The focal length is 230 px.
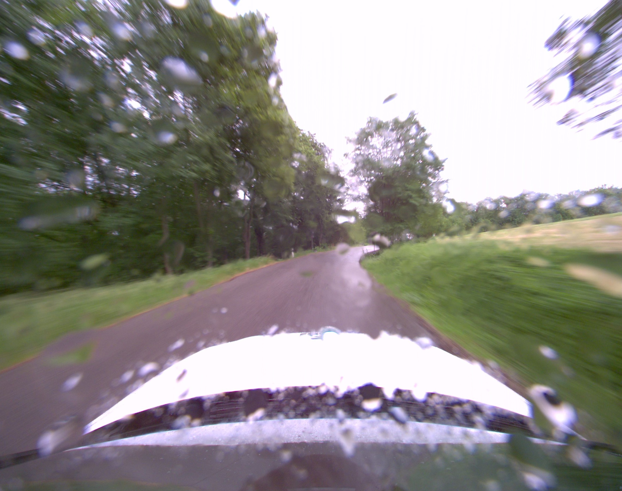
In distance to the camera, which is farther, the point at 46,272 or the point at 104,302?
the point at 46,272

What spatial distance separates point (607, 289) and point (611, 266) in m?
1.07

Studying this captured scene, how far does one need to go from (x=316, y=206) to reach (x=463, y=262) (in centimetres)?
3411

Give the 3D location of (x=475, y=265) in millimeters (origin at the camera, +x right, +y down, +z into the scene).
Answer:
(4093, 531, 5949)

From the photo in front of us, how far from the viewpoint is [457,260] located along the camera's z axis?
7160 mm

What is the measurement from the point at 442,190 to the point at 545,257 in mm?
14890

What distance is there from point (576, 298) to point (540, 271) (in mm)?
1414

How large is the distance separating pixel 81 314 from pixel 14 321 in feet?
4.06

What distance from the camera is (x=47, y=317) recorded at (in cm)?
392

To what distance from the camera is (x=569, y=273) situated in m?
4.43

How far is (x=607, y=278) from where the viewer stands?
12.7ft

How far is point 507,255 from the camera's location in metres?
5.66

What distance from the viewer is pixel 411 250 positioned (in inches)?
446

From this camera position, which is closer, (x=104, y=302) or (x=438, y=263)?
(x=104, y=302)

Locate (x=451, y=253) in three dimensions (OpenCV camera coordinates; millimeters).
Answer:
(4341, 284, 7426)

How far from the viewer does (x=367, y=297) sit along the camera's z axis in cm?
662

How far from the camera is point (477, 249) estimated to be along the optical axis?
6.56 m

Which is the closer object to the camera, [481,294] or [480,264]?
[481,294]

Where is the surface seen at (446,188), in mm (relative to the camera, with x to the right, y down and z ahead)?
(10572, -4468, 18781)

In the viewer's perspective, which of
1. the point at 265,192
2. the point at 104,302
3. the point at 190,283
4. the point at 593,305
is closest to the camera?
the point at 593,305

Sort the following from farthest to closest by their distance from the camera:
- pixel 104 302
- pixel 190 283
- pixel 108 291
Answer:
1. pixel 190 283
2. pixel 108 291
3. pixel 104 302

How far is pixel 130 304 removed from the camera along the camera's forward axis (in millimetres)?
5690

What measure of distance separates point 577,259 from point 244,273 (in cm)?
1168
